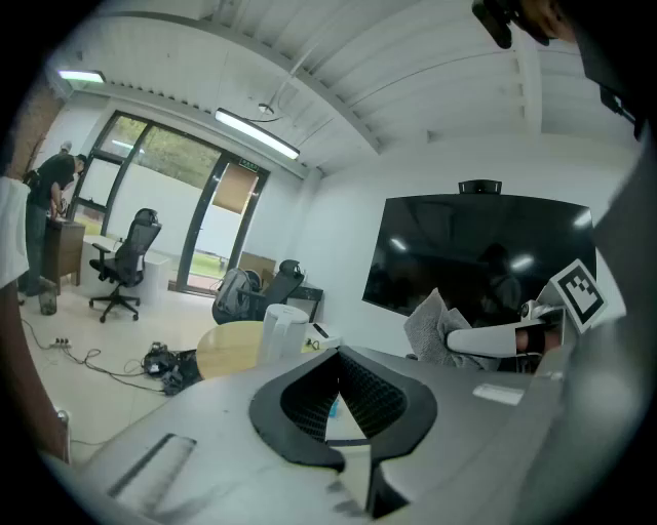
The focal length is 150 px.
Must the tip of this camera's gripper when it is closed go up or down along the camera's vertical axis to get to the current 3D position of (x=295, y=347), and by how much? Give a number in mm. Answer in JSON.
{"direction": "down", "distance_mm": 192}

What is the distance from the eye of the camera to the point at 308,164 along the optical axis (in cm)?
260.6

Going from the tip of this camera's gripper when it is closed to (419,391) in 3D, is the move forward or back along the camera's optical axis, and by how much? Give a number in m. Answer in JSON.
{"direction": "back", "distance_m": 0.063}

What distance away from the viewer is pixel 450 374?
0.05m

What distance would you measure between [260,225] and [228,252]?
0.77m

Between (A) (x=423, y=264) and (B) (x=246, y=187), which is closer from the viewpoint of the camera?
(A) (x=423, y=264)

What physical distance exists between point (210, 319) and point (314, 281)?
1.56 meters

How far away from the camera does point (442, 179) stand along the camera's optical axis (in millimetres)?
1087

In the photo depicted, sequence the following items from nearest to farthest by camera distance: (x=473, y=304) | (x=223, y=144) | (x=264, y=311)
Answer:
(x=473, y=304)
(x=264, y=311)
(x=223, y=144)

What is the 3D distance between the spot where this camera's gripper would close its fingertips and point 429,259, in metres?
0.78

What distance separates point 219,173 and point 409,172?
289.0cm

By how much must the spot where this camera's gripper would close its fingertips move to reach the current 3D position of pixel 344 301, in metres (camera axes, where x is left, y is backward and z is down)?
(-0.126, -1.487, 0.353)

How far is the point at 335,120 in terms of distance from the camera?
1.48 meters

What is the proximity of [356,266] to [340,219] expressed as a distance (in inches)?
28.10

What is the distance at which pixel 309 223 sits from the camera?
2502 mm

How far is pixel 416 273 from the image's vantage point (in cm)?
74.9

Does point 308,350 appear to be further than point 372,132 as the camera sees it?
No

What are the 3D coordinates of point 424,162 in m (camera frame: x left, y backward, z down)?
(-0.919, -1.239, -1.006)

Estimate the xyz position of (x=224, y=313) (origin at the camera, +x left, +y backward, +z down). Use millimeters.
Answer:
(889, -1100, 413)

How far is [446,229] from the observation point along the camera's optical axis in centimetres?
67.8

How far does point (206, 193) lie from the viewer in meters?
2.05

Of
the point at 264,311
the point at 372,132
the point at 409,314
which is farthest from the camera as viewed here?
the point at 372,132

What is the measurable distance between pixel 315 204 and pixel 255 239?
1213 millimetres

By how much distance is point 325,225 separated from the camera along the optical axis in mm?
2156

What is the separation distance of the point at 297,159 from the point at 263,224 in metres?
1.36

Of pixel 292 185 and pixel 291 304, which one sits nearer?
pixel 291 304

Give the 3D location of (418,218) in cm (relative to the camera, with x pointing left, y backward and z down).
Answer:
(-48.9, -79.1, -25.3)
